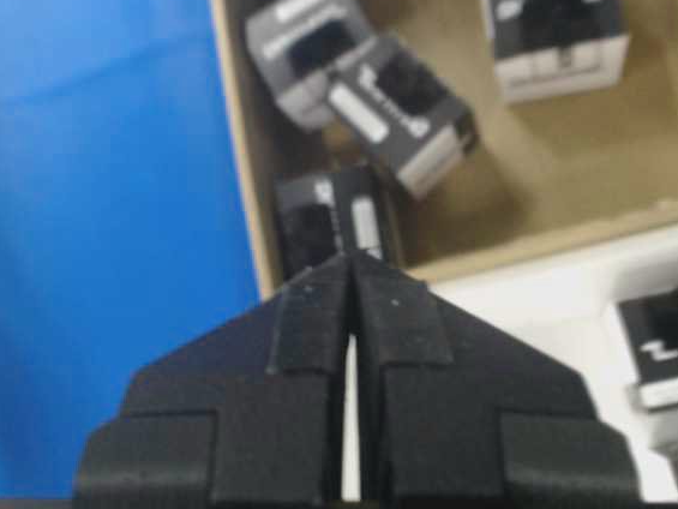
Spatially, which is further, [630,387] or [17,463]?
[17,463]

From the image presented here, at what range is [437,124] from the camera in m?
0.36

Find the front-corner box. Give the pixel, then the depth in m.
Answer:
[327, 220], 0.367 m

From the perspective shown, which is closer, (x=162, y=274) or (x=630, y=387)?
(x=630, y=387)

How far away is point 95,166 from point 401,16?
0.20 m

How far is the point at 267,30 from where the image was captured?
0.40 m

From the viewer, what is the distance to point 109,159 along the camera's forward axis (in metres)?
0.46

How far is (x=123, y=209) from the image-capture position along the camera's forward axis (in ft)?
1.49

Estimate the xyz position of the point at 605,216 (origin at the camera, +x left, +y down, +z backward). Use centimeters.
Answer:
(-13.1, -1.9, -38.7)

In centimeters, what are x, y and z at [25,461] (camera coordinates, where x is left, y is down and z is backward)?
(17.8, 11.8, -43.8)

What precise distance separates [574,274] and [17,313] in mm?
315

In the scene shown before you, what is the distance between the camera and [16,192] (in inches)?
18.67

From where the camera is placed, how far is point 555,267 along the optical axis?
0.35 metres

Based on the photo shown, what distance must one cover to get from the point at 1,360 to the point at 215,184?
0.17 metres

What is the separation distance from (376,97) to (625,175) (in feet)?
0.42

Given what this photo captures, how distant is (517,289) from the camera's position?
14.25 inches

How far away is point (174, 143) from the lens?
45.4 cm
